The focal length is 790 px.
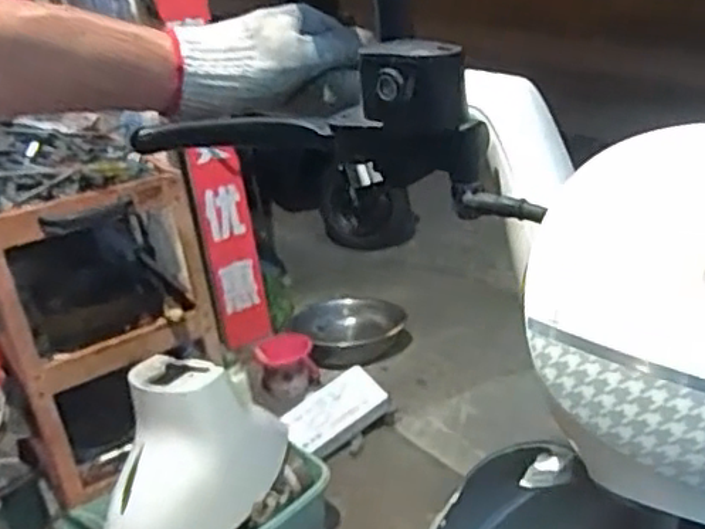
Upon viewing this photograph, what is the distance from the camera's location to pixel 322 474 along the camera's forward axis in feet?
5.835

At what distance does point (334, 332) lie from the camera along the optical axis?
8.680 feet

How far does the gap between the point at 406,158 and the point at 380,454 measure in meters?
1.709

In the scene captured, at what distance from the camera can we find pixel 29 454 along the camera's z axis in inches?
80.07

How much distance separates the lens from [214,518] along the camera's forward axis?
161.5cm

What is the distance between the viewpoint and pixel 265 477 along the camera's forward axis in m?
1.619

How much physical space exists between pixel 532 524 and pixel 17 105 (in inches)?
14.84

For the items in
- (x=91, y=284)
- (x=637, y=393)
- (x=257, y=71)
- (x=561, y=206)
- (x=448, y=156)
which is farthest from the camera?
(x=91, y=284)

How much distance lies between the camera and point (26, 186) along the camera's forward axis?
1.668 meters

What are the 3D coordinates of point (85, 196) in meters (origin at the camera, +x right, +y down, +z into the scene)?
(-0.489, -0.134, 1.637)

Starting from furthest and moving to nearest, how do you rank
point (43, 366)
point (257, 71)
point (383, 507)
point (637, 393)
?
point (383, 507) → point (43, 366) → point (257, 71) → point (637, 393)

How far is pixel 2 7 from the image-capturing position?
44.1 cm

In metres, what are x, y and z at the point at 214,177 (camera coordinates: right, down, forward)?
(-0.363, -0.242, 2.299)

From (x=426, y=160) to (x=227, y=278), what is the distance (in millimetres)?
2089

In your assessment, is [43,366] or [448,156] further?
[43,366]

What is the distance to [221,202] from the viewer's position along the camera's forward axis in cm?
234.7

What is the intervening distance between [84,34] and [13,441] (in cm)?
180.2

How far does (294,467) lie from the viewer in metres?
1.815

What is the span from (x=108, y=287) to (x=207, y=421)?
2.198 ft

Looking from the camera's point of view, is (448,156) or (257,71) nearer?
(448,156)

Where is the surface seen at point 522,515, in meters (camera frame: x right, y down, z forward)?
(0.106, 0.155, 0.488)

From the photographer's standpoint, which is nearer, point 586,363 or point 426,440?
point 586,363

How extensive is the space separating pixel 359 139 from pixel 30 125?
1.727 meters
